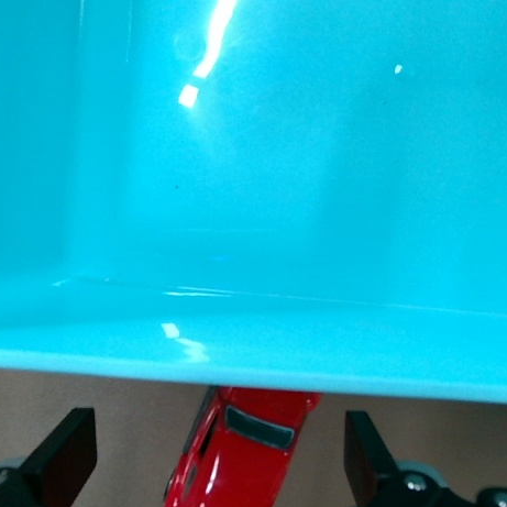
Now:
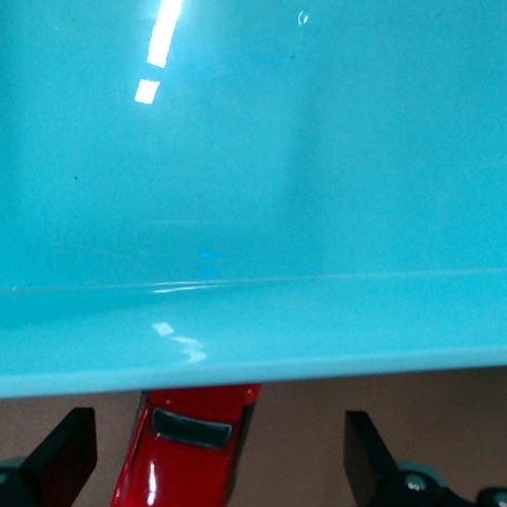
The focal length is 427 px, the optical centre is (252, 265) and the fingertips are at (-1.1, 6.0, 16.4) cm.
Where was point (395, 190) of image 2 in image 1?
[458, 233]
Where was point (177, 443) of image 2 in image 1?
[245, 440]
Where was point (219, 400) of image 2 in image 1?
[285, 406]
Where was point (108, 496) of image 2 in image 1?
[161, 481]
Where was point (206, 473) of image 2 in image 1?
[266, 471]
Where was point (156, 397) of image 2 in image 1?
[228, 395]
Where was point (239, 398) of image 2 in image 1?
[302, 406]
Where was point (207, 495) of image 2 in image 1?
[263, 492]
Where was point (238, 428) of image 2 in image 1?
[296, 433]
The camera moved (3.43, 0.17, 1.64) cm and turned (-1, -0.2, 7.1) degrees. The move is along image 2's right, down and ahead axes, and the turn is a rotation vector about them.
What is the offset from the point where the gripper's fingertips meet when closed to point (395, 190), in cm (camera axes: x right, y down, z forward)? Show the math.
Match in image 1: (458, 233)
Lens distortion: small
Corrected for the turn = (458, 233) rotated by (1, 0.2, -7.1) degrees = (454, 200)
Disparity in x = 454 - 395 = 59 px
Pixels from centre = 454 - 252 = 202 px
Depth = (focal length * move right - pixels from centre * move ahead) / disparity = (427 * 3.43 - 202 * 1.64) / 59 = (1464.61 - 331.28) / 59 = 1133.33 / 59 = 19.2 cm
Right of the camera = (x - centre x) * depth / focal length = (395 - 252) * 19.2 / 427 = 6.4 cm
Down from the camera = (y - centre y) * depth / focal length = (190 - 265) * 19.2 / 427 = -3.4 cm
From the fingertips = (right, down, depth) - fingertips = (6.4, -3.4, 19.2) - (-1.1, 6.0, 16.4) = (7.5, -9.4, 2.8) cm
Between the fingers? no
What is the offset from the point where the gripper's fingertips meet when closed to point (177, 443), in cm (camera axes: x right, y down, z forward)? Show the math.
Match in image 1: (245, 440)
Lens distortion: small
Corrected for the turn = (245, 440) rotated by (1, 0.2, -7.1) degrees = (268, 431)
Disparity in x = 268 - 177 = 91 px
Pixels from centre = 268 - 252 = 16 px
Depth = (focal length * move right - pixels from centre * move ahead) / disparity = (427 * 3.43 - 16 * 1.64) / 91 = (1464.61 - 26.24) / 91 = 1438.37 / 91 = 15.8 cm
Right of the camera = (x - centre x) * depth / focal length = (177 - 252) * 15.8 / 427 = -2.8 cm
Down from the camera = (y - centre y) * depth / focal length = (443 - 265) * 15.8 / 427 = 6.6 cm
From the fingertips = (right, down, depth) - fingertips = (-2.8, 6.6, 15.8) - (-1.1, 6.0, 16.4) = (-1.7, 0.6, -0.6) cm
Between the fingers? yes
